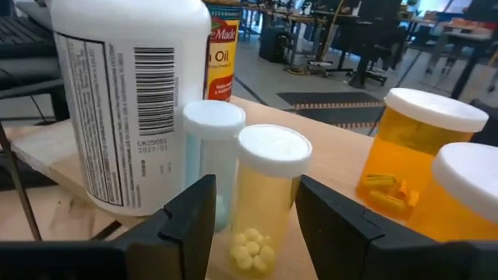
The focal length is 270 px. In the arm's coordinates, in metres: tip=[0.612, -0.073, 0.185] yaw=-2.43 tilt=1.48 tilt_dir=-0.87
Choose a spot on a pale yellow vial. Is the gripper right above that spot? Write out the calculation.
Pale yellow vial: pixel (269, 194)
Where the gripper would land: (247, 250)
Offset right in the picture: about 0.001 m
Offset up in the picture: about -0.014 m, ignoring height (the point only appears above the landing spot because of the viewpoint)
Picture right, in the arm's axes = (cos(yaw), sin(yaw)) = (cos(-2.43), sin(-2.43)) = (-0.757, -0.653)
Picture up, in the arm's axes = (-sin(yaw), cos(yaw)) = (0.653, -0.757)
Move = offset right * picture right + offset up * picture up = 0.001 * (-0.757, -0.653) + (-0.014) * (0.653, -0.757) = (-0.010, 0.010) m
Goal = tip + move = (0.612, -0.073) + (-0.010, 0.010) = (0.602, -0.063) m
Distance to move = sqrt((-0.010)^2 + 0.010^2) = 0.014 m
Lined up (within 0.02 m)? 0.014 < 0.02, so yes
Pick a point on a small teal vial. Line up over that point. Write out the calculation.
Small teal vial: pixel (210, 153)
Where the gripper would land: (247, 250)
Offset right in the picture: about -0.021 m
Offset up in the picture: about 0.005 m
Picture right, in the arm's axes = (cos(yaw), sin(yaw)) = (cos(-2.43), sin(-2.43)) = (-0.757, -0.653)
Picture up, in the arm's axes = (-sin(yaw), cos(yaw)) = (0.653, -0.757)
Move = offset right * picture right + offset up * picture up = -0.021 * (-0.757, -0.653) + 0.005 * (0.653, -0.757) = (0.019, 0.010) m
Goal = tip + move = (0.612, -0.073) + (0.019, 0.010) = (0.631, -0.063) m
Distance to move = sqrt(0.019^2 + 0.010^2) = 0.021 m
Lined up before the move (within 0.02 m)? 0.021 >= 0.02, so no
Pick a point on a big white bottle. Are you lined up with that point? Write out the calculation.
Big white bottle: pixel (132, 87)
Where the gripper would land: (247, 250)
Offset right in the picture: about -0.052 m
Offset up in the picture: about 0.010 m
Picture right, in the arm's axes = (cos(yaw), sin(yaw)) = (cos(-2.43), sin(-2.43)) = (-0.757, -0.653)
Picture up, in the arm's axes = (-sin(yaw), cos(yaw)) = (0.653, -0.757)
Move = offset right * picture right + offset up * picture up = -0.052 * (-0.757, -0.653) + 0.010 * (0.653, -0.757) = (0.046, 0.026) m
Goal = tip + move = (0.612, -0.073) + (0.046, 0.026) = (0.658, -0.047) m
Distance to move = sqrt(0.046^2 + 0.026^2) = 0.053 m
Lined up (within 0.02 m)? 0.053 >= 0.02, so no
